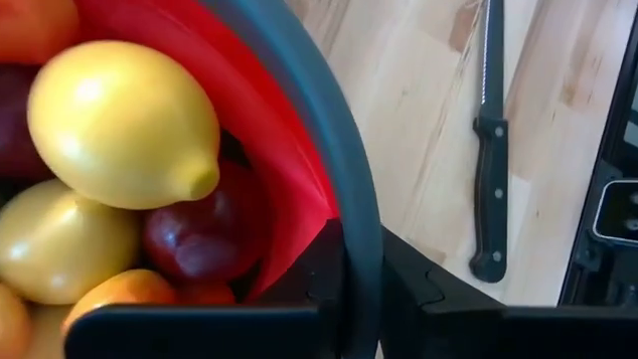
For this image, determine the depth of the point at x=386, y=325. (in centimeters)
7.3 centimeters.
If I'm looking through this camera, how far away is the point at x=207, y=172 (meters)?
0.091 meters or so.
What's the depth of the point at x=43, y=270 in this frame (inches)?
I'd say 3.8 inches.
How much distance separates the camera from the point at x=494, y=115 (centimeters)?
Roughly 20.5 centimeters from the viewpoint.
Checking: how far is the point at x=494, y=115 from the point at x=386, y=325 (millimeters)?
Straight line: 179 millimeters.
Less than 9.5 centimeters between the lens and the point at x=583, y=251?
Nope
